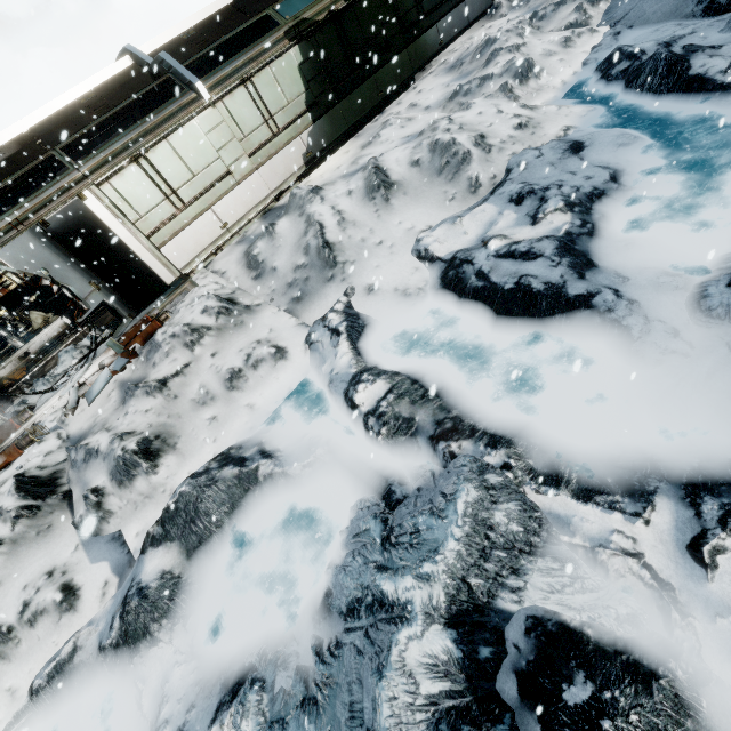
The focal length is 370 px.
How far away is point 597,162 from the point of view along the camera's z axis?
6824mm

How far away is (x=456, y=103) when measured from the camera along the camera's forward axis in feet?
34.6

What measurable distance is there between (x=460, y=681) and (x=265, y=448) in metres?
4.02

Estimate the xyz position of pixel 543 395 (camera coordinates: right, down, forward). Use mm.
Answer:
(2284, 389, 4699)

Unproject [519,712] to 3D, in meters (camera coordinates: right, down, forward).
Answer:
(1.14, 2.57, 2.71)

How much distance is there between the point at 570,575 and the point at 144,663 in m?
5.10

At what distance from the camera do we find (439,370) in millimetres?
5539

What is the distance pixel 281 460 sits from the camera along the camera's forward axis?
5.60m

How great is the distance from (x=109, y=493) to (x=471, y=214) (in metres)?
8.44

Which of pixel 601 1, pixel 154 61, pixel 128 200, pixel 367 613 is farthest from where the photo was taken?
pixel 601 1

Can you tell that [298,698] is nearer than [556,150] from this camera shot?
Yes

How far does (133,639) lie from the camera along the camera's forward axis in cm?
468

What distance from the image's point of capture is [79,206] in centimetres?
849

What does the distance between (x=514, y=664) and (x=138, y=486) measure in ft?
19.9

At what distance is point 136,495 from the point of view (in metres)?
6.20

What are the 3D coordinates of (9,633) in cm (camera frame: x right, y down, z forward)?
(-508, 382, 522)

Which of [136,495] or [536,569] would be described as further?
[136,495]

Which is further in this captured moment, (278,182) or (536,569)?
(278,182)

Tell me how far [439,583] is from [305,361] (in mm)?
4627

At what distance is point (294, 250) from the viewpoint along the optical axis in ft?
28.6

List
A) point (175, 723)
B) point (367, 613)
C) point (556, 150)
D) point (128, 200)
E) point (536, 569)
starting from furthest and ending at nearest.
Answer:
point (128, 200), point (556, 150), point (175, 723), point (367, 613), point (536, 569)

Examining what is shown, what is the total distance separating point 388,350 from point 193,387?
12.6ft

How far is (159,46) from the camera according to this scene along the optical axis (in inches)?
426
